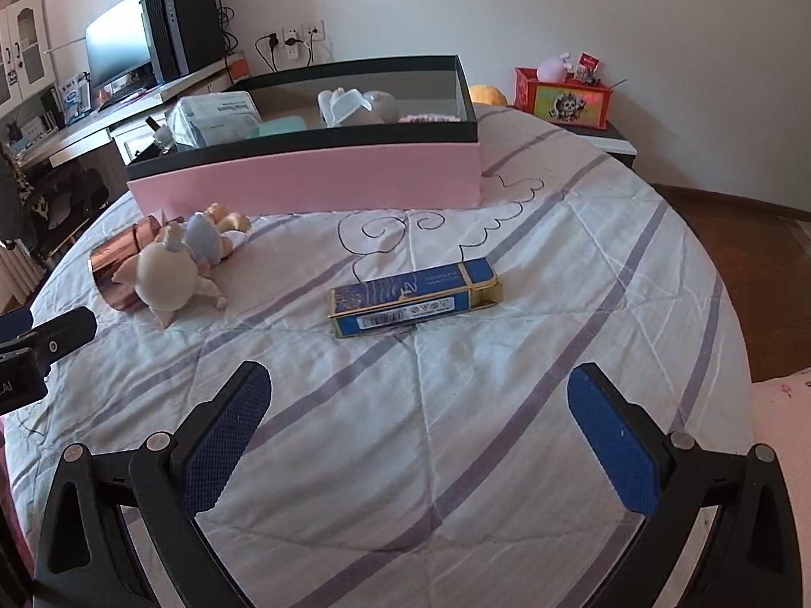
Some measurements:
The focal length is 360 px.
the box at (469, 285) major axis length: 78 millimeters
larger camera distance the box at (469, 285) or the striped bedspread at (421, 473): The box
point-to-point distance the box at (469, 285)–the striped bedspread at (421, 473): 83 millimeters
